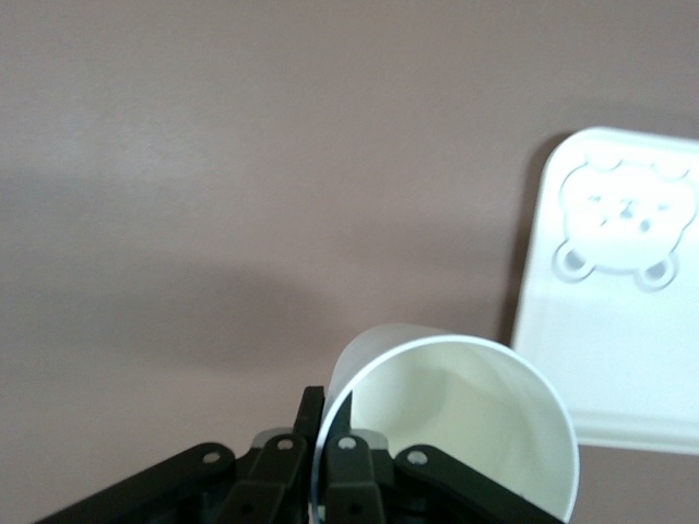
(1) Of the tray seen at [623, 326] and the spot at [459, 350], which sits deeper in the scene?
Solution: the tray seen at [623, 326]
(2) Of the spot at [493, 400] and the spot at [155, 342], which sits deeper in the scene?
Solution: the spot at [155, 342]
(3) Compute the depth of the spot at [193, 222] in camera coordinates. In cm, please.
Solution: about 28.4 centimeters
